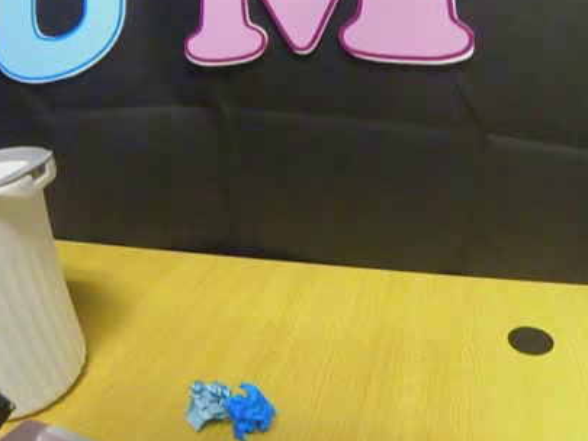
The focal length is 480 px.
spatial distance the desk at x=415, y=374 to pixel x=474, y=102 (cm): 33.7
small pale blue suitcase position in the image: Not in this picture.
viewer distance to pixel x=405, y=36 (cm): 46.5
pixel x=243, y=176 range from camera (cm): 60.2
